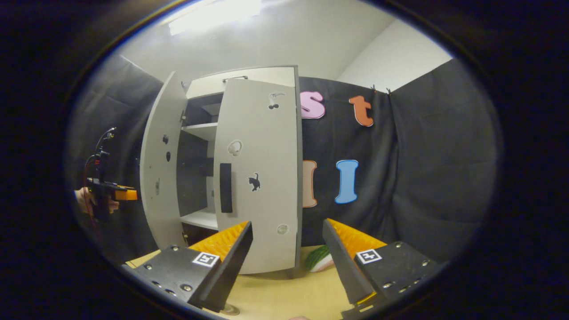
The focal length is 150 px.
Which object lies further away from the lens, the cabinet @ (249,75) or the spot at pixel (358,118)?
The spot at pixel (358,118)

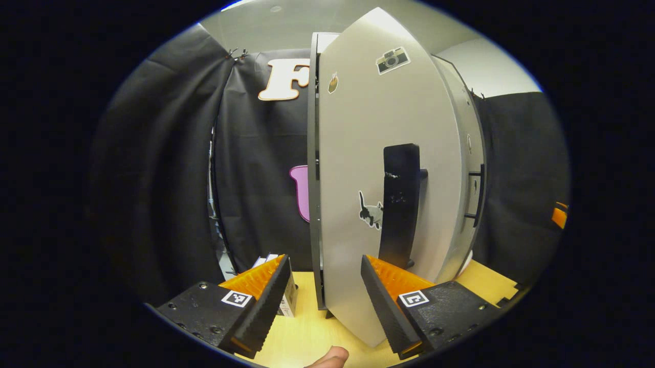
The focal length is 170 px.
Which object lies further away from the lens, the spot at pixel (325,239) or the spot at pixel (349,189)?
The spot at pixel (325,239)

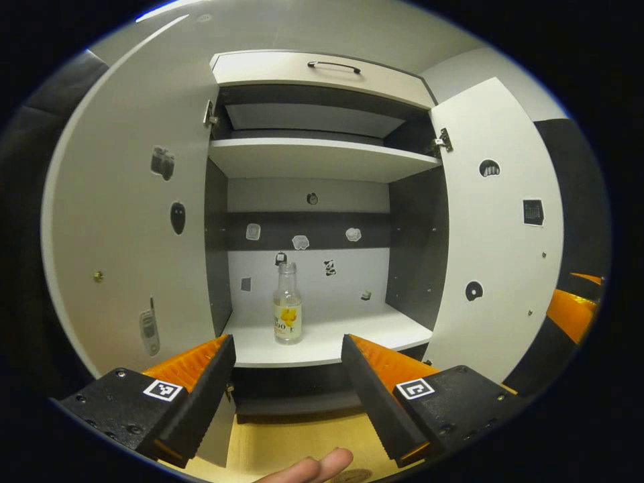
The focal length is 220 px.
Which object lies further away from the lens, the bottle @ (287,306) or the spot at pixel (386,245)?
The spot at pixel (386,245)

